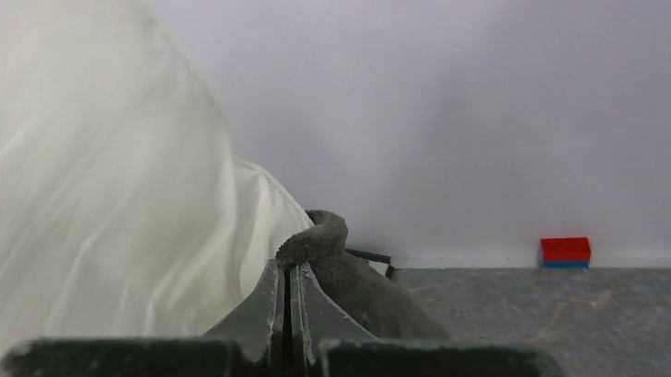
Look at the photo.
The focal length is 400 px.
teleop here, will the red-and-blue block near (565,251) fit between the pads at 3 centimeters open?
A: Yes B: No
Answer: B
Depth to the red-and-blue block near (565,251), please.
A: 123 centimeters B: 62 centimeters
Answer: B
